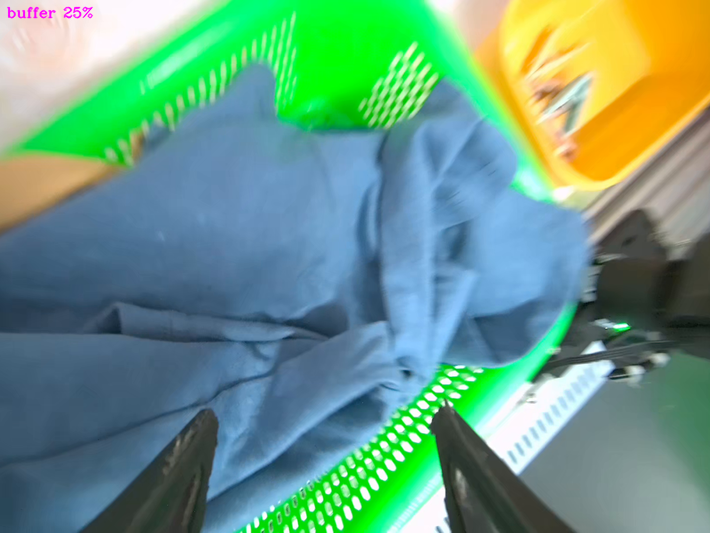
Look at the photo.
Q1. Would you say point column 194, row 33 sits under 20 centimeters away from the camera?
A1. Yes.

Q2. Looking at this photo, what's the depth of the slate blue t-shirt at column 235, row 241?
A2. Around 13.5 centimeters.

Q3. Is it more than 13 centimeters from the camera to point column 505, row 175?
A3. Yes.

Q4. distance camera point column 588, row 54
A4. 33.2 centimeters, roughly.

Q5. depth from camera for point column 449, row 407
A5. It's about 9.4 centimeters away.

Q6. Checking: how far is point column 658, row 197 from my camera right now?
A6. Point column 658, row 197 sits about 37.0 centimeters away.

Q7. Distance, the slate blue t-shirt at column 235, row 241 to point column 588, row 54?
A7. Straight line: 41.1 centimeters.

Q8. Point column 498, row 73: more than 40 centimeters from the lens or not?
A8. No.

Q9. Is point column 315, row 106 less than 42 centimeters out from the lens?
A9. Yes.

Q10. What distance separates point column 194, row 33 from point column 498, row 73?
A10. Just about 22.1 centimeters.

